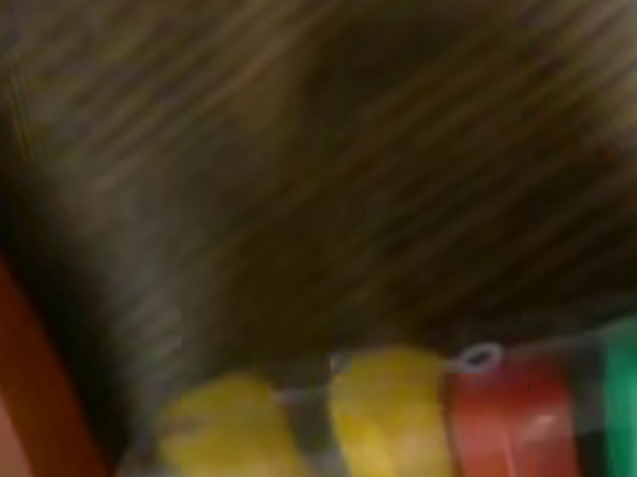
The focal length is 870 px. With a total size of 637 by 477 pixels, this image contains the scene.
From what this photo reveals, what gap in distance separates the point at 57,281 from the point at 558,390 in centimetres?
5.6

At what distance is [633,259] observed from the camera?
86mm

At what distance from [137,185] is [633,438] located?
0.055 m

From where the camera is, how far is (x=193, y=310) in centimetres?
9.9

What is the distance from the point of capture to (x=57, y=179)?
96 mm

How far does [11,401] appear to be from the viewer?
3.68 inches

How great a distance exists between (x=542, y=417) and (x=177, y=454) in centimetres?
3.5

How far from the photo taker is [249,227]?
94 mm

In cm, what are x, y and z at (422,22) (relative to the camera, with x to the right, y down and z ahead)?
(1.0, -2.0, 8.2)

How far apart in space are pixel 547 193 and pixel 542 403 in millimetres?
23

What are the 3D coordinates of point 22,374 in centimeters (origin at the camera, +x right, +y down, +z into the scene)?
(-2.9, 1.4, 9.4)

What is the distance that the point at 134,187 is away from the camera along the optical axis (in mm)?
95

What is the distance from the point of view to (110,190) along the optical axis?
0.095 meters

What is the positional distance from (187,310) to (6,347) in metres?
0.017

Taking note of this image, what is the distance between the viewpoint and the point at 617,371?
0.071 meters

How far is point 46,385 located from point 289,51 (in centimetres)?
4.2

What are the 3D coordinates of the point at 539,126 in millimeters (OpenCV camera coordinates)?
(22, -11, 83)

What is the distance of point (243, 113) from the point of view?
0.089m
